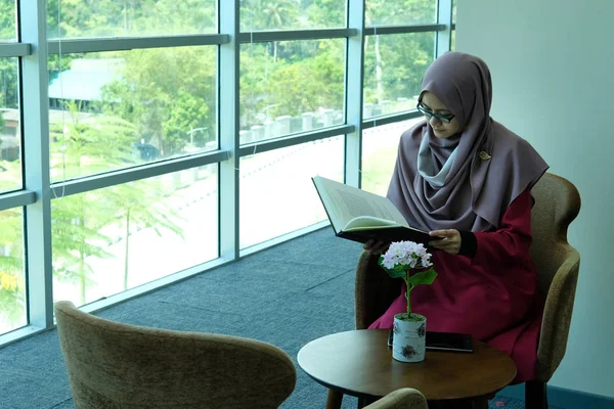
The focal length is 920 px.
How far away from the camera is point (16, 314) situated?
423 cm

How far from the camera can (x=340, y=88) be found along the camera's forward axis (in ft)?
22.5

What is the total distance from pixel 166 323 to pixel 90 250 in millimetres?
577

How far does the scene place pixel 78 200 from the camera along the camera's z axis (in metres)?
4.46

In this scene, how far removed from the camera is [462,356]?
238 centimetres

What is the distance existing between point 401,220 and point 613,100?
0.99 m

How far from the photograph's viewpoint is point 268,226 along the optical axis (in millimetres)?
6039

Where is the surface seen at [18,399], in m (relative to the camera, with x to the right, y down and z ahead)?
(-1.08, 0.73, 3.44)

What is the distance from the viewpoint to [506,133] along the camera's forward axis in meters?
2.88

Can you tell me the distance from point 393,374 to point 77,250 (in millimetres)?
2625

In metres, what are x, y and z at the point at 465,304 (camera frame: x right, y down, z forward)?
(0.47, 0.30, 2.73)

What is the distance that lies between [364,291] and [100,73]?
88.4 inches

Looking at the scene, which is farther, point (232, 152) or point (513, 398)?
point (232, 152)

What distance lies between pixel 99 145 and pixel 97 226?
404mm

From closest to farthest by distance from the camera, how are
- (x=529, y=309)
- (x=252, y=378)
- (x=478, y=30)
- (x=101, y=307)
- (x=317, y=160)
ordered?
(x=252, y=378), (x=529, y=309), (x=478, y=30), (x=101, y=307), (x=317, y=160)

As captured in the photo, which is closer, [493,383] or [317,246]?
[493,383]

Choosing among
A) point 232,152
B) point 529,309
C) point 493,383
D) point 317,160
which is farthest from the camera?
point 317,160

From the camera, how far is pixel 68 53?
4.32m

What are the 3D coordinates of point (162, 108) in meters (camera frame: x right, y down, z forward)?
(-0.79, -0.52, 5.03)

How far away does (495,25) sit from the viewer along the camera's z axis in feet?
11.0

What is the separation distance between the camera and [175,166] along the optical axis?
5059 mm

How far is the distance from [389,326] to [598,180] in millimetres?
967

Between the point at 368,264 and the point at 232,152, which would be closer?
the point at 368,264
